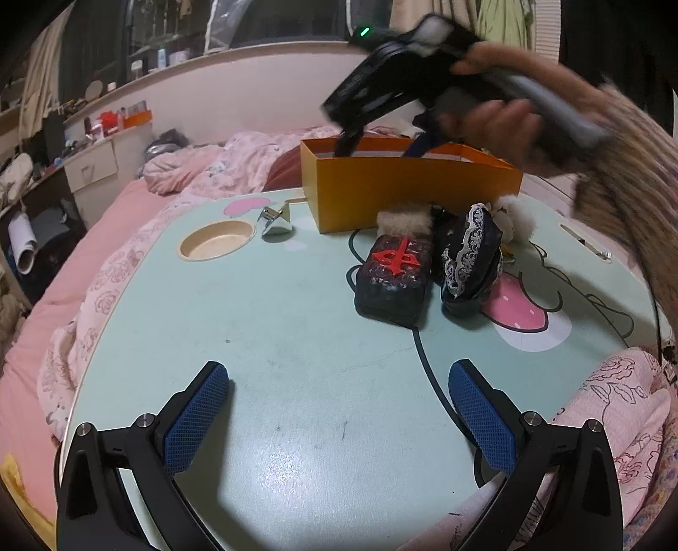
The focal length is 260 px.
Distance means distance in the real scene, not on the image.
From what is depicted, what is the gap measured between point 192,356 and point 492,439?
5.65 inches

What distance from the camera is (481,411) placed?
0.074 m

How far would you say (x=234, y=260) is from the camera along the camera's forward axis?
0.192 m

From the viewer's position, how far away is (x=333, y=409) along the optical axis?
0.343 feet

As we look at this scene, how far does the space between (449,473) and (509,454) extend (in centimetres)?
3.8

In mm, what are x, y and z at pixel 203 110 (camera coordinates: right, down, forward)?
(-660, -863, 942)

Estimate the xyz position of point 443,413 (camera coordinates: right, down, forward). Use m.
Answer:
(0.048, 0.057, 0.100)

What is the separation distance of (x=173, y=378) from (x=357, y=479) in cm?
10.2

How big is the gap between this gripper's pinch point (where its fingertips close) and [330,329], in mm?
15

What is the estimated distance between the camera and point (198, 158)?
0.770 metres

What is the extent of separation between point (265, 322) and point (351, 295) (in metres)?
0.054

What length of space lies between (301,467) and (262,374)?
0.162 ft

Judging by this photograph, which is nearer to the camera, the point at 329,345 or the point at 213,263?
the point at 329,345

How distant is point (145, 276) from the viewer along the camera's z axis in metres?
0.178

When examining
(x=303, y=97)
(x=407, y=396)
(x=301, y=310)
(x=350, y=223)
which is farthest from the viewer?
(x=303, y=97)

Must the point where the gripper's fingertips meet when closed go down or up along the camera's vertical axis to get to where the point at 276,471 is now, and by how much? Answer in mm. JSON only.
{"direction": "down", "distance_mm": 39}

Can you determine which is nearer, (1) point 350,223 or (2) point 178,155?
(1) point 350,223

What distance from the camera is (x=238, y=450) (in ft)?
0.286

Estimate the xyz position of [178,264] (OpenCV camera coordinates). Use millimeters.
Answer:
(-135, -18, 191)

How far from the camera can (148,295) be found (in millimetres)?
161

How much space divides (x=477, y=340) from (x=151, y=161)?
113.6 cm

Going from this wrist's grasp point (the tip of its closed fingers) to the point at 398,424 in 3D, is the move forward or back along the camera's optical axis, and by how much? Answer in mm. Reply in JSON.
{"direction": "back", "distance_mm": 33}

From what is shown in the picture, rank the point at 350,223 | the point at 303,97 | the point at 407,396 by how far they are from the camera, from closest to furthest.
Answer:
the point at 407,396 < the point at 350,223 < the point at 303,97

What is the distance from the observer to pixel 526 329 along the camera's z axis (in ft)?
0.435

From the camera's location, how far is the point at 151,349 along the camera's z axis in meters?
0.124

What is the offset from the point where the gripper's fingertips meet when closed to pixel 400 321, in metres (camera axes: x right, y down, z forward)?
(0.035, -0.015, 0.010)

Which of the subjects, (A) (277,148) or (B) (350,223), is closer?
(B) (350,223)
